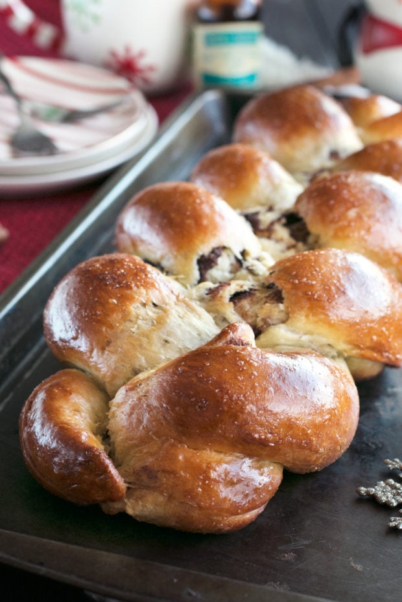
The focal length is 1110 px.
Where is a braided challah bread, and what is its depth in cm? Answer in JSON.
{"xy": [191, 433], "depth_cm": 42.5}
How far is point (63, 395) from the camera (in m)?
0.441
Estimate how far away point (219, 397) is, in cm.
42.5
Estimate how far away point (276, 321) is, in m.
0.467
